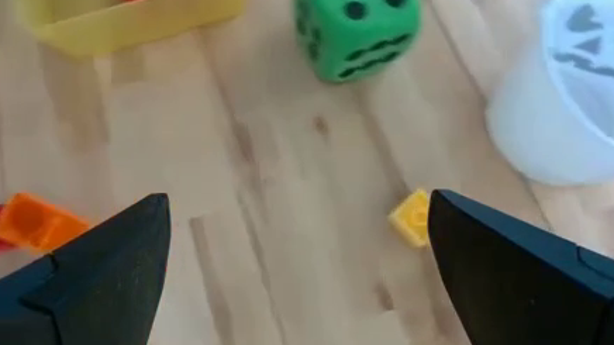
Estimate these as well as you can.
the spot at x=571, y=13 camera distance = 352 mm
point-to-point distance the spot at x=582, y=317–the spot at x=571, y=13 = 354 mm
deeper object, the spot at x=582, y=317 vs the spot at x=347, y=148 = the spot at x=347, y=148
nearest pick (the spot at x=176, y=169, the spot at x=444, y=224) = the spot at x=444, y=224
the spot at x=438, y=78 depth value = 412 mm
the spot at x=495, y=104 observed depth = 389 mm
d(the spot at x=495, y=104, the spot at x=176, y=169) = 266 mm
